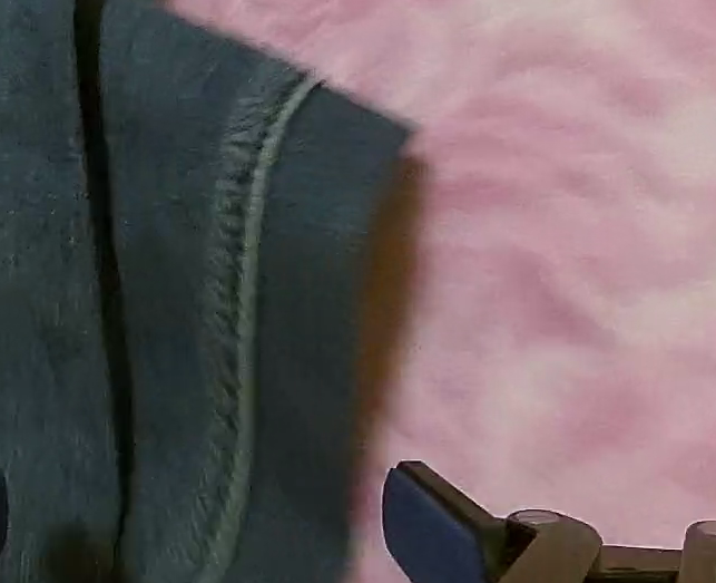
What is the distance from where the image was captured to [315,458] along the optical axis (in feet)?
0.560

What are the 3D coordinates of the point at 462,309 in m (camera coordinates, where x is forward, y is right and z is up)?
(0.184, 0.024, -0.004)

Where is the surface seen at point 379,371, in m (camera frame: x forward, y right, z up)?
(0.184, 0.005, -0.018)

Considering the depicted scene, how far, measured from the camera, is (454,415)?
177 mm

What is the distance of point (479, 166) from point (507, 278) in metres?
0.028

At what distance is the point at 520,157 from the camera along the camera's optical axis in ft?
0.623

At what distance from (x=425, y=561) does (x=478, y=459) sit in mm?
63

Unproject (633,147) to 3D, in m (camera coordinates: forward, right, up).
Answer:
(0.183, 0.065, 0.032)

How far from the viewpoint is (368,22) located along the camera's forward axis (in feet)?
0.697

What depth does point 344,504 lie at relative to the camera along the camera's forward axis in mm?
172

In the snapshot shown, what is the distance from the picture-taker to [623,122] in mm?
185

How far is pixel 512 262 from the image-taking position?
18.3 centimetres

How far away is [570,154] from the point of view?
187mm

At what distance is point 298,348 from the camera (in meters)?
0.171
